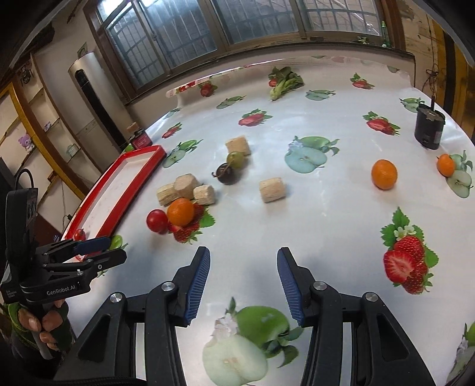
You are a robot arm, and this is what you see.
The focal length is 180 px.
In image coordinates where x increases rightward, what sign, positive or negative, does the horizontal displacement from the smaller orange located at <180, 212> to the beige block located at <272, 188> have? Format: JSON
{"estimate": "positive"}
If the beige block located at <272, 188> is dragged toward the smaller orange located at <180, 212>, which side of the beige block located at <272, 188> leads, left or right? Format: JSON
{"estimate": "left"}
